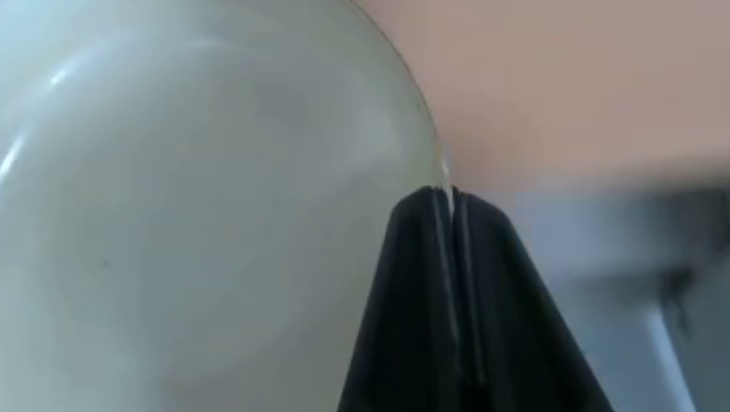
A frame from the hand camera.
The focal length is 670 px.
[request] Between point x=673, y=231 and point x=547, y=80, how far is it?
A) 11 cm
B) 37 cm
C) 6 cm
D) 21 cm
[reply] B
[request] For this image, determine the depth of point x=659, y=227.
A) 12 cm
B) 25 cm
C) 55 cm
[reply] C
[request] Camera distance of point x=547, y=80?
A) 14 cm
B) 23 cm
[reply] B
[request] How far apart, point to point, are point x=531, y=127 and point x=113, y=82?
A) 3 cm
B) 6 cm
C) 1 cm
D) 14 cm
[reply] D
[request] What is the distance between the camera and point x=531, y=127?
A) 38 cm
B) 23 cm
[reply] B
